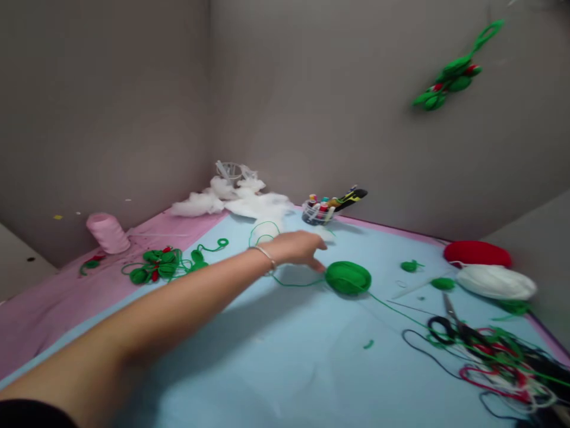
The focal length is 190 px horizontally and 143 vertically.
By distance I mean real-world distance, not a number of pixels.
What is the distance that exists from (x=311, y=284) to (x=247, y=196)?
0.324 metres

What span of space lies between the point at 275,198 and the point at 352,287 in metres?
0.342

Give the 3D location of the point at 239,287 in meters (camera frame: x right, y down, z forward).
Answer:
(-0.053, 0.113, 0.210)

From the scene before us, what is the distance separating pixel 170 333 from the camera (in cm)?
14.7

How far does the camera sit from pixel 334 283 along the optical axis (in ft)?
1.213

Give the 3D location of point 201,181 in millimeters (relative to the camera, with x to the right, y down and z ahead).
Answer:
(-311, -165, 647)

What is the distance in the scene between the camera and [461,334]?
375 mm

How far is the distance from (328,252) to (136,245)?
43.8 cm

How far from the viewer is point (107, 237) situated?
0.276 metres

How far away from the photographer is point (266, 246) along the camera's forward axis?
261 millimetres

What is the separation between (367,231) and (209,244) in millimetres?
424

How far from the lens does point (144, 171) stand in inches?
24.16

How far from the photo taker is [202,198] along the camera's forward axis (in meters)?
0.447

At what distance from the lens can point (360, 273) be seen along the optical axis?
361 mm

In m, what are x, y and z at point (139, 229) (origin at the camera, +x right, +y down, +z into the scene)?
(-0.355, 0.053, 0.383)

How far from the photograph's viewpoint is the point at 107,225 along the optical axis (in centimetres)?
26.1

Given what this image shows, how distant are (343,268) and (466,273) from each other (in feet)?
0.897

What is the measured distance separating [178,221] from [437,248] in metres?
0.665
